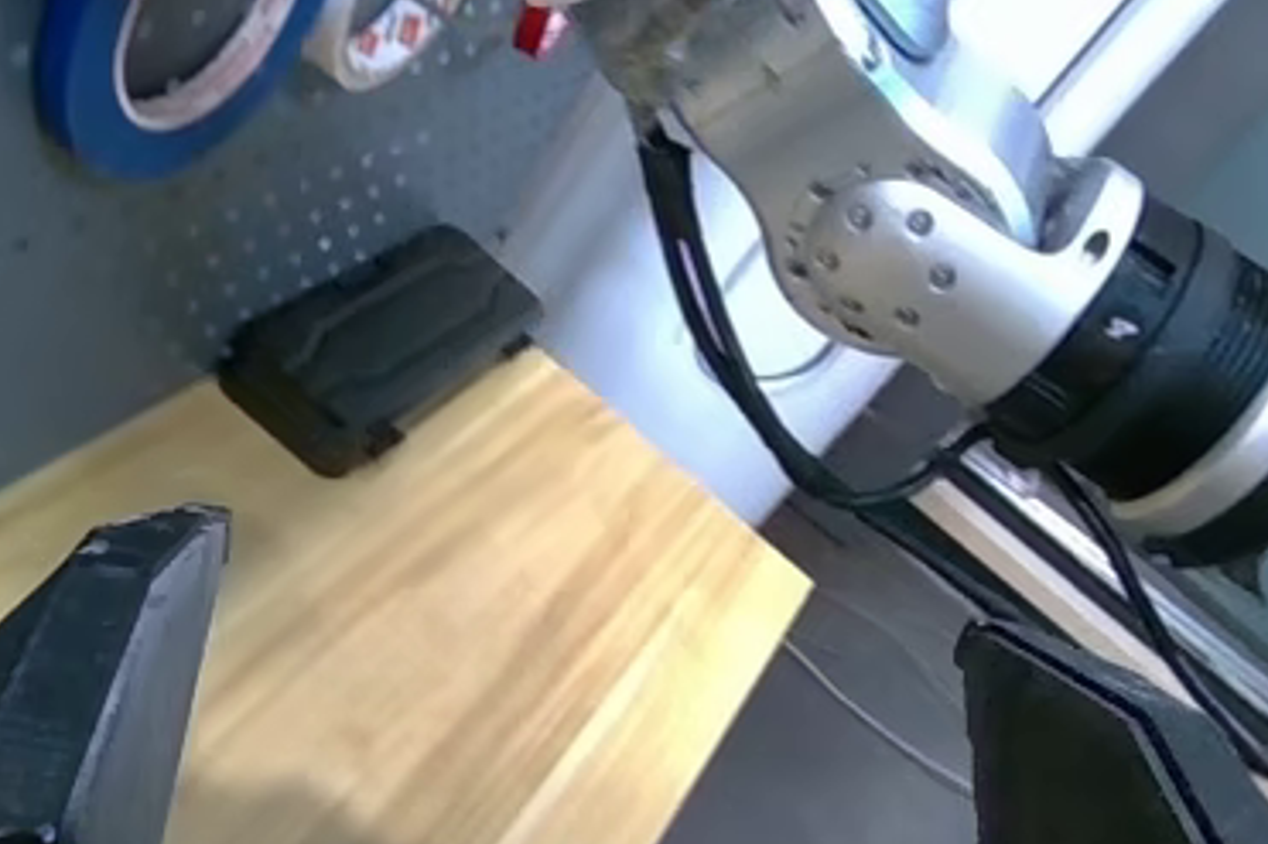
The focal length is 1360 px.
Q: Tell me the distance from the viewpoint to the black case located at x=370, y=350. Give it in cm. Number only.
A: 64.2
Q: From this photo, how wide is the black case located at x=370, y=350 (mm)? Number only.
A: 78
